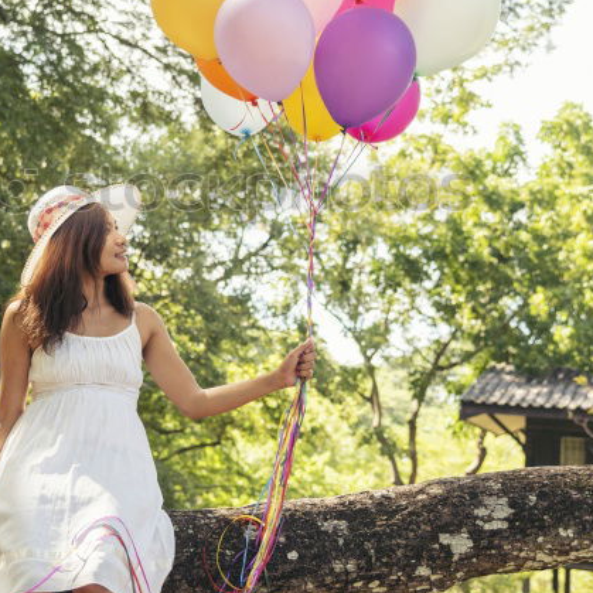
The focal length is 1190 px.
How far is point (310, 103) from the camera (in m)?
4.586
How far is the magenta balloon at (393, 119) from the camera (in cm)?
456.2
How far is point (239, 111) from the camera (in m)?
4.957
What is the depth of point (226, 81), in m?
4.723
